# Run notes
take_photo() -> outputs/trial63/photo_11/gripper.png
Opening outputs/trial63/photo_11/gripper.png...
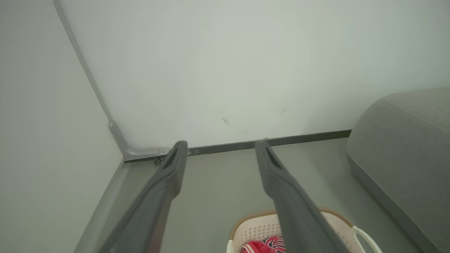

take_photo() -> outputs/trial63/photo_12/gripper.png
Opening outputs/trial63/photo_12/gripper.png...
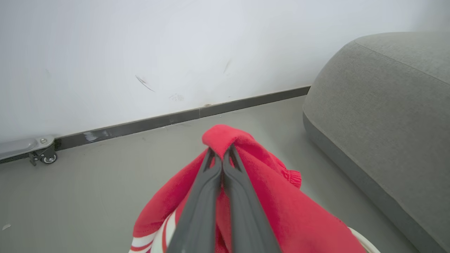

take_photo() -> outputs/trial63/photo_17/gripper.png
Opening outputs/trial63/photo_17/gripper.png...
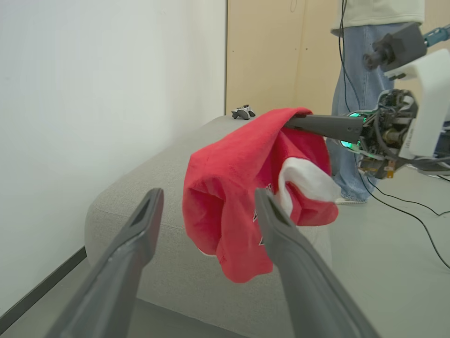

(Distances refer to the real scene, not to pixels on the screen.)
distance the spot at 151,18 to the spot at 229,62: 1122 mm
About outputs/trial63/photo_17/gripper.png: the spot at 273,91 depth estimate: 2002 mm
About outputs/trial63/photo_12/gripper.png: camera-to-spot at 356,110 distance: 379 mm
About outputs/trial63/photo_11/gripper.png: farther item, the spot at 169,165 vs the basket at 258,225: the basket at 258,225
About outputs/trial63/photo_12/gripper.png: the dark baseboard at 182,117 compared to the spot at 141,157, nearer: the spot at 141,157
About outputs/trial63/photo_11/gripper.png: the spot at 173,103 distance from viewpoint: 731 mm
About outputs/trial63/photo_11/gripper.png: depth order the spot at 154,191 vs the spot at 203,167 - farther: the spot at 203,167
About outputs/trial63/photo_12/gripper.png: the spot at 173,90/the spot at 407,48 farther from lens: the spot at 173,90
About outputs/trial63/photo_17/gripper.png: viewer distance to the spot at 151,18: 997 mm
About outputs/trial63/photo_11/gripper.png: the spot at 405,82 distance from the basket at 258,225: 946 mm
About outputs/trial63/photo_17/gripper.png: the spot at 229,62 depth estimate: 2028 mm
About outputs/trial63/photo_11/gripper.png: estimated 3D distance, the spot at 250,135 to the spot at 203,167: 281 mm
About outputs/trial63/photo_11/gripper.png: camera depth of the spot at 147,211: 63 mm
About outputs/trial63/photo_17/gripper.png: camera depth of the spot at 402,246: 847 mm
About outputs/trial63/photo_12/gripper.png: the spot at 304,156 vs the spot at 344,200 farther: the spot at 304,156
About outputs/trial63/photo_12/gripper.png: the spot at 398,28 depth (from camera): 753 mm
